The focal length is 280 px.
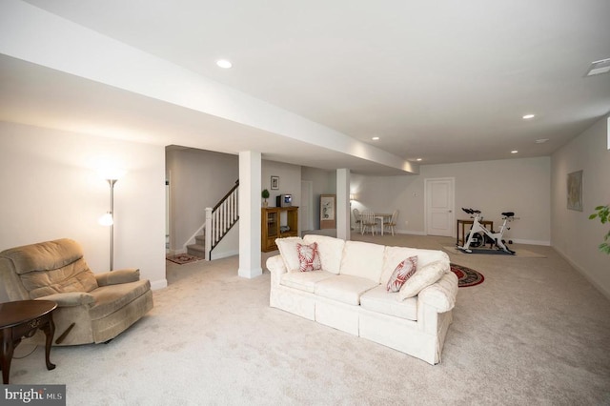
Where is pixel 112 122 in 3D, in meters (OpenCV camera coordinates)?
(-2.14, -0.90, 3.08)

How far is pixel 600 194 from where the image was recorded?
13.4 feet

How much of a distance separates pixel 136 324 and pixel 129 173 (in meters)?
2.18

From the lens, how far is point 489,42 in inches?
85.4

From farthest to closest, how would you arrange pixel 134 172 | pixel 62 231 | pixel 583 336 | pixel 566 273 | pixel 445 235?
pixel 445 235, pixel 566 273, pixel 134 172, pixel 62 231, pixel 583 336

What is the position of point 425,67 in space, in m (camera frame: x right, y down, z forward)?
(1.12, -1.26, 2.58)

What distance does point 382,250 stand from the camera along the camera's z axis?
3400mm

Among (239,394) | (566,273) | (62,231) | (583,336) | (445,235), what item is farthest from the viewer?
(445,235)

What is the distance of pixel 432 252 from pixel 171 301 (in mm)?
3381

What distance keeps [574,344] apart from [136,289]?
14.7ft

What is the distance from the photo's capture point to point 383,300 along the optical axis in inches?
105

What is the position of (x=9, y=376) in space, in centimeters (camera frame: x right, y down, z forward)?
(-221, 130, 207)

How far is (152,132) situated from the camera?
3.53 metres

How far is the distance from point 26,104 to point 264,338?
310 centimetres

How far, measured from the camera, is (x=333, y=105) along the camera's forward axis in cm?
362

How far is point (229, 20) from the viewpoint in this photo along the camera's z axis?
1910mm

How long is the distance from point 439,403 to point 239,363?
1.56 metres

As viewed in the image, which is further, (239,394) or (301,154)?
(301,154)

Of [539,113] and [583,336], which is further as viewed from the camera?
[539,113]

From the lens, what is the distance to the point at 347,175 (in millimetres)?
7961

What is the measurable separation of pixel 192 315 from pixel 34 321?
57.0 inches

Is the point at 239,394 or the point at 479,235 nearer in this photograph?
the point at 239,394

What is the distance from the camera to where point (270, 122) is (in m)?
3.55
